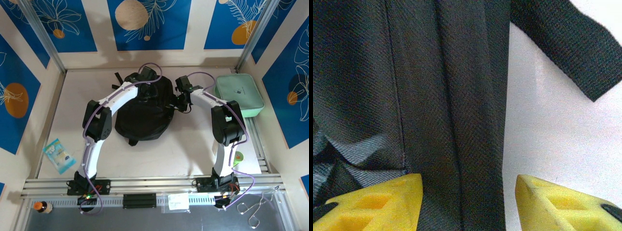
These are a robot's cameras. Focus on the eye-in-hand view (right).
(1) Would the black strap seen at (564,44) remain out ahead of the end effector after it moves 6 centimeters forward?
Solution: no
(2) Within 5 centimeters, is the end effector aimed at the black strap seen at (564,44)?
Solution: no
